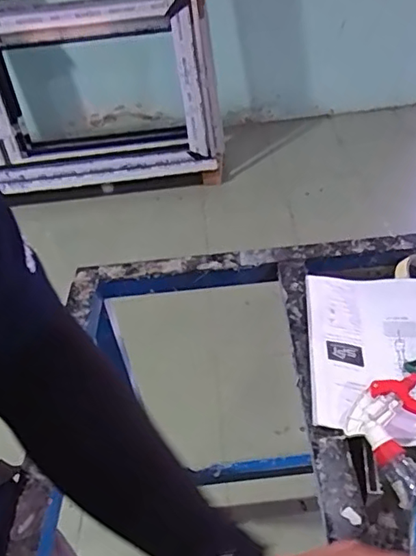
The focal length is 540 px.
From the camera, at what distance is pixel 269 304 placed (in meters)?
1.97

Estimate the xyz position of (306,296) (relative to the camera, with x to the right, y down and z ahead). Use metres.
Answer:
(0.150, 0.029, 0.801)

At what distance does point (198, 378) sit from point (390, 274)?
1047 millimetres

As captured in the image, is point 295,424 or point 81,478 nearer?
point 81,478

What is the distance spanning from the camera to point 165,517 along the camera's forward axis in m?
0.39

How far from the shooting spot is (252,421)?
1.72 m

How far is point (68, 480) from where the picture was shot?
404mm

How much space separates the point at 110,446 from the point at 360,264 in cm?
61.7

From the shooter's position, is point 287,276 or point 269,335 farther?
point 269,335

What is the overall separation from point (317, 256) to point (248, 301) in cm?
113.5

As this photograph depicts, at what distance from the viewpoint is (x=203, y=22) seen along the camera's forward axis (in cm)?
271.7

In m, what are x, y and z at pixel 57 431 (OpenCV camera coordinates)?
(-0.114, 0.117, 0.406)

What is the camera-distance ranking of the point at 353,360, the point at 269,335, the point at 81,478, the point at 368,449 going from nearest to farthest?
the point at 81,478 → the point at 368,449 → the point at 353,360 → the point at 269,335

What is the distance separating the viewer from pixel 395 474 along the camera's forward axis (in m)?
0.56

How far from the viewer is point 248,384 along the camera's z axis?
177.1 cm

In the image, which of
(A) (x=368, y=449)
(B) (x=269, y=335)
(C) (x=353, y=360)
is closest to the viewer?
(A) (x=368, y=449)

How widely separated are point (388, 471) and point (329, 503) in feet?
0.28

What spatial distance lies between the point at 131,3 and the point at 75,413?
2.63 meters

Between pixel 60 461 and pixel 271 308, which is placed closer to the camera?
pixel 60 461

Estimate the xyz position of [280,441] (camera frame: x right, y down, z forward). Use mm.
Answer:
(218, 496, 1568)

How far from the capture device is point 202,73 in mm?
2786

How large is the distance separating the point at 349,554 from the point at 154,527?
14.5 centimetres

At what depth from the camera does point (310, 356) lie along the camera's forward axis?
69.3 centimetres
